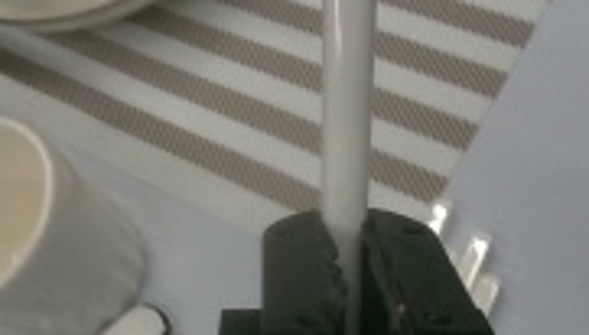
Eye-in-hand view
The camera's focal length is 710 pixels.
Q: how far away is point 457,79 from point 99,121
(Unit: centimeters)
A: 14.3 cm
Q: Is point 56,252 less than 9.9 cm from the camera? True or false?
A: false
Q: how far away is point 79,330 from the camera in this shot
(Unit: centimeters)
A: 23.4 cm
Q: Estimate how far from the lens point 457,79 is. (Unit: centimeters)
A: 26.1 cm
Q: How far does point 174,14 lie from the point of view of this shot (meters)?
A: 0.306 m
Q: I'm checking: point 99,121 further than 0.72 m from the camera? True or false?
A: false
